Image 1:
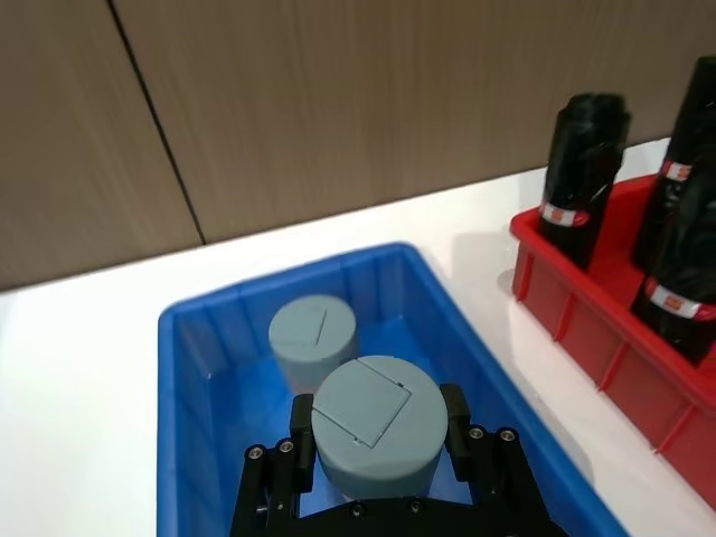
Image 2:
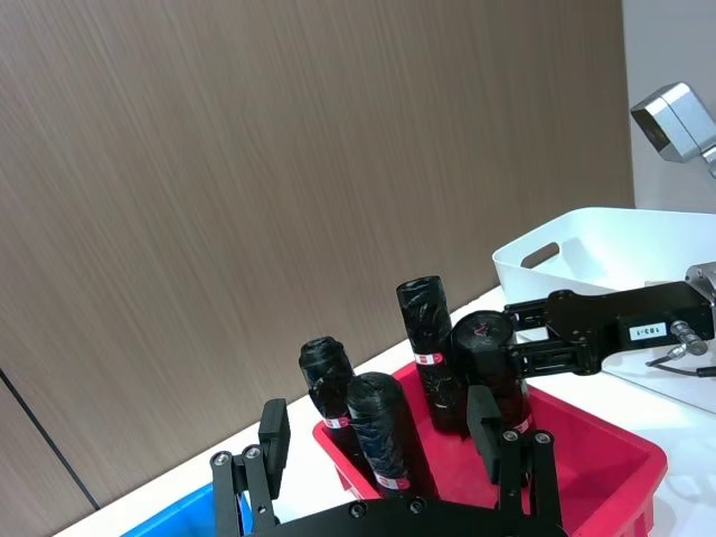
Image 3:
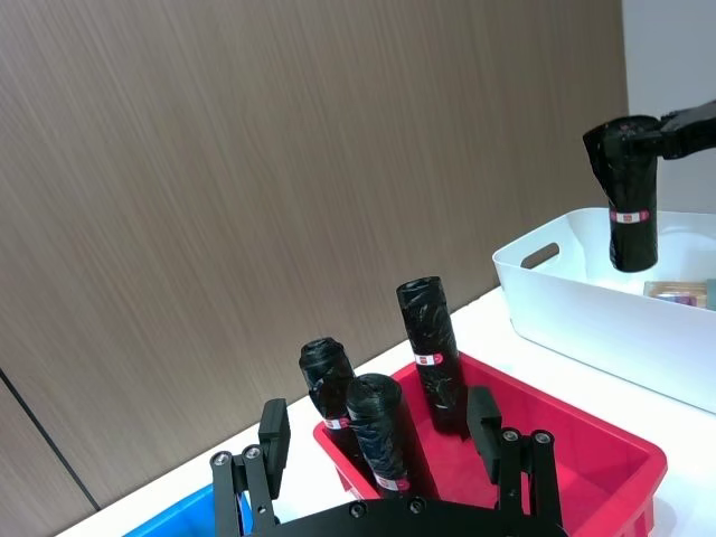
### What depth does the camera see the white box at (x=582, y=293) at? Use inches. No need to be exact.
Around 18 inches

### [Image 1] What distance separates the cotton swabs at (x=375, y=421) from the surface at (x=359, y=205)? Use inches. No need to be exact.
Around 14 inches

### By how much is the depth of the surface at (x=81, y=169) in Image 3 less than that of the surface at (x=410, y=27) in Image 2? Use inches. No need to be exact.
5 inches

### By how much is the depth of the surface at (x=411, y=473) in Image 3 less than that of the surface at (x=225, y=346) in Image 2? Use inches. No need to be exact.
9 inches

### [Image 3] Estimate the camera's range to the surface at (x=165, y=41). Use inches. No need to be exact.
Around 18 inches

